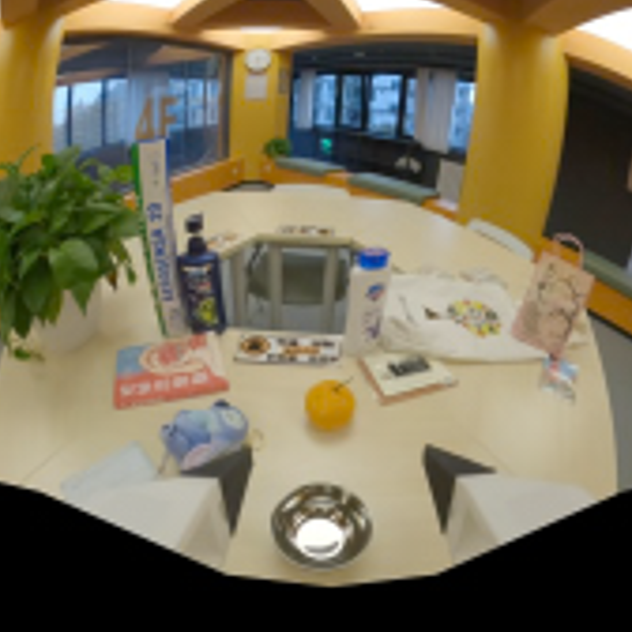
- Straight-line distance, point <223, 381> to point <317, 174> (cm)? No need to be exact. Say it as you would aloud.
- three hundred eighty-one centimetres
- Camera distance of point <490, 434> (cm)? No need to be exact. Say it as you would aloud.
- forty-six centimetres
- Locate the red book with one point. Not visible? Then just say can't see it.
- <167, 370>
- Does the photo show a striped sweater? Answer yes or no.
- no
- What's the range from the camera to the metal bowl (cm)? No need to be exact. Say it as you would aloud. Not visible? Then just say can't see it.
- thirty-four centimetres
